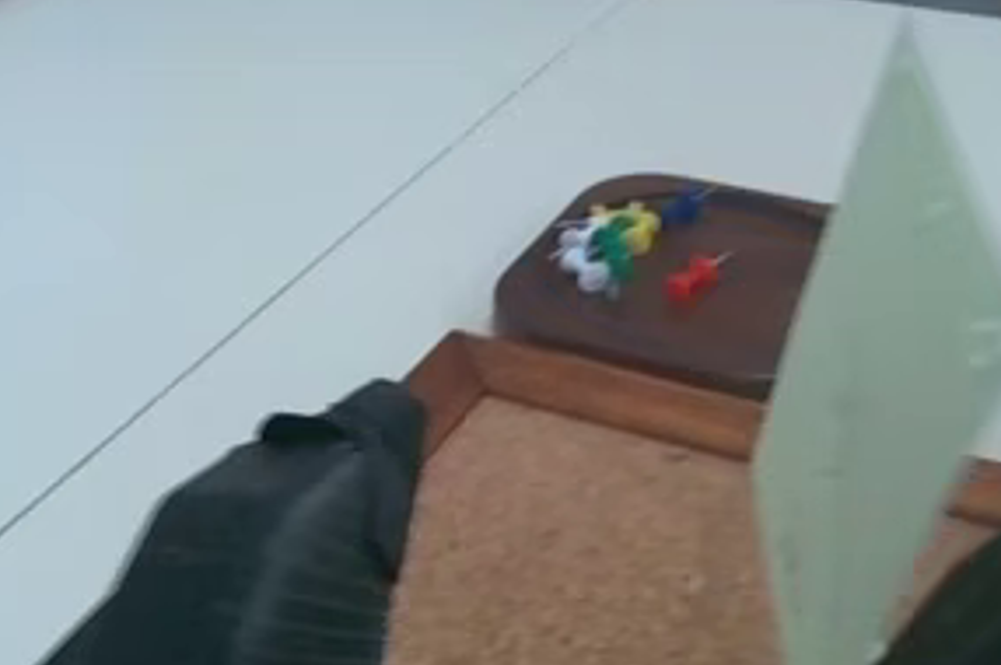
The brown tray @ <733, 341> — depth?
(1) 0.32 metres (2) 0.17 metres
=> 1
